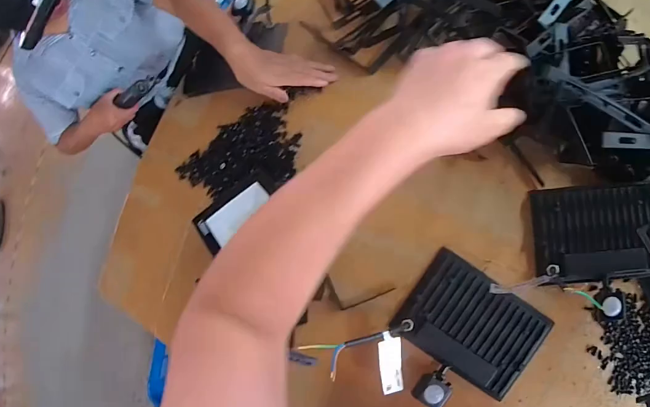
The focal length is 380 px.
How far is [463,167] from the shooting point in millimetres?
491

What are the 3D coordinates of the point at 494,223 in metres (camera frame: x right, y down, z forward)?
(0.224, 0.023, 0.468)

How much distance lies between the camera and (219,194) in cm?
60.7

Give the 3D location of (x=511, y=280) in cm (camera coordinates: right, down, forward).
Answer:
(24.3, 9.8, 44.6)

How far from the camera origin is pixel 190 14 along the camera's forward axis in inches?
22.33

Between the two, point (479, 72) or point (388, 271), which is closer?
point (479, 72)

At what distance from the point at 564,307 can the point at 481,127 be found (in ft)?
1.00

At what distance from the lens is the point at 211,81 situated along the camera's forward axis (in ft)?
2.07

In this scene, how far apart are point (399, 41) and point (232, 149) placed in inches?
11.91

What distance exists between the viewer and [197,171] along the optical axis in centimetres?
62.2

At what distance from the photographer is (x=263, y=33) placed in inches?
24.35

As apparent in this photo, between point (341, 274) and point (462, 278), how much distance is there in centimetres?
16.4

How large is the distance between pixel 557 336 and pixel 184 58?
3.015 ft

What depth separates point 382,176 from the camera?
10.23 inches

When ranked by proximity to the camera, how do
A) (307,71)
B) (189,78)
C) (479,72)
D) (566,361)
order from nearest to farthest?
(479,72) < (566,361) < (307,71) < (189,78)

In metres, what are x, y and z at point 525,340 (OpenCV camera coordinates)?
(0.249, 0.171, 0.406)

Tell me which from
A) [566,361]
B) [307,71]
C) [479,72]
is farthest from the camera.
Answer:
[307,71]

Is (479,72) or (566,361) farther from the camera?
(566,361)

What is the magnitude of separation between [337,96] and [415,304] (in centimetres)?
33.0

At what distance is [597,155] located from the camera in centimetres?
44.2

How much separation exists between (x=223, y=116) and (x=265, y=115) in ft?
0.28

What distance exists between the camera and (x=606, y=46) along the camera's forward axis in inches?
15.74

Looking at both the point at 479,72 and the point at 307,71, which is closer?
the point at 479,72
